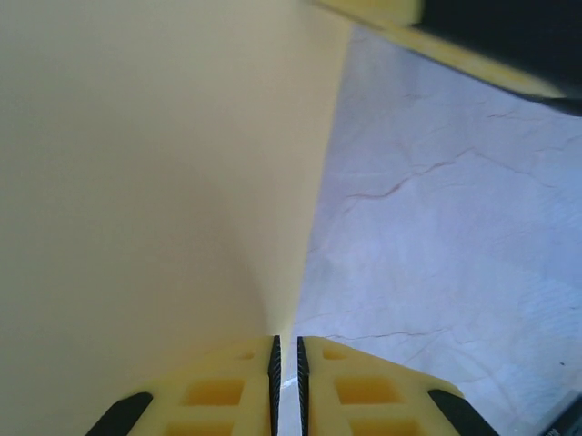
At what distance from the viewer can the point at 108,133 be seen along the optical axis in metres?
0.07

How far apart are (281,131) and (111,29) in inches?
1.75

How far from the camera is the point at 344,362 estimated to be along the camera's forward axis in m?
0.07

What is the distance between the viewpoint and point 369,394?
7.1cm

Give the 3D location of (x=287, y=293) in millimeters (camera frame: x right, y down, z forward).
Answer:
(1, 23, 110)

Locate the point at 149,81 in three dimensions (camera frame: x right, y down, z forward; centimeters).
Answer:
(-2.9, -2.9, 7.5)

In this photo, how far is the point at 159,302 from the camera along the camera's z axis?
0.290 feet

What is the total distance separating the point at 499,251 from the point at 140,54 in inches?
7.25

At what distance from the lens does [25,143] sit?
0.218 feet

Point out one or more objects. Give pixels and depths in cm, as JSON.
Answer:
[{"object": "paper", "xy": [136, 182], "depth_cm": 7.9}]

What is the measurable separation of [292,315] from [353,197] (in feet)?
0.14

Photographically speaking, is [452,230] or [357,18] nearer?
[357,18]

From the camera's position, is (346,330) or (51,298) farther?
(346,330)

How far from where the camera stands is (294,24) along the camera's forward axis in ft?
0.30

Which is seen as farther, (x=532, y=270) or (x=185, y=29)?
(x=532, y=270)

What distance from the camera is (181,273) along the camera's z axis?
90mm

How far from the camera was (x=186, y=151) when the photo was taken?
8.3 centimetres

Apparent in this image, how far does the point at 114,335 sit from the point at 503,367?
0.23 metres
